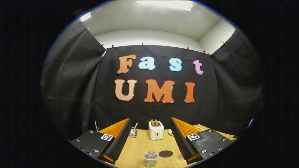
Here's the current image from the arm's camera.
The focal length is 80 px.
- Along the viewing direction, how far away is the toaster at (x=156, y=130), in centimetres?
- It's 49.0 cm away.
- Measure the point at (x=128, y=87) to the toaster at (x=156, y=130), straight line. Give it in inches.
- approx 24.3 in
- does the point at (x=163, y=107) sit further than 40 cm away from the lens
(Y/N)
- Y.
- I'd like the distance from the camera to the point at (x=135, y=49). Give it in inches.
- 41.0 in from the camera.
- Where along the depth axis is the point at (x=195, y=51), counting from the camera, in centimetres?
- 108.1 cm or so.
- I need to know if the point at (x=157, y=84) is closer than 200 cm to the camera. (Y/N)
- Y.
